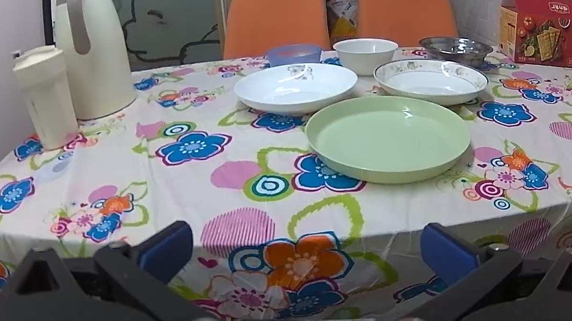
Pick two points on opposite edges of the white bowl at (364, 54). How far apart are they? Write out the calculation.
Actual size: about 9.5 cm
Opposite edges: (338, 57), (393, 57)
Size in the image = 393 - 338 = 55 px
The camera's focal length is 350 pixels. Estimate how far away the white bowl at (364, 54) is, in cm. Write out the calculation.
Distance = focal length * actual size / size in the image = 350 * 9.5 / 55 = 60.5 cm
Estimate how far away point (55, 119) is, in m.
0.412
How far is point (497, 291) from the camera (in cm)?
7.4
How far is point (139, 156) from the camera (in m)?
0.392
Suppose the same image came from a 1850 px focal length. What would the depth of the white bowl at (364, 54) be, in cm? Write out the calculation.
Distance = focal length * actual size / size in the image = 1850 * 9.5 / 55 = 319.5 cm
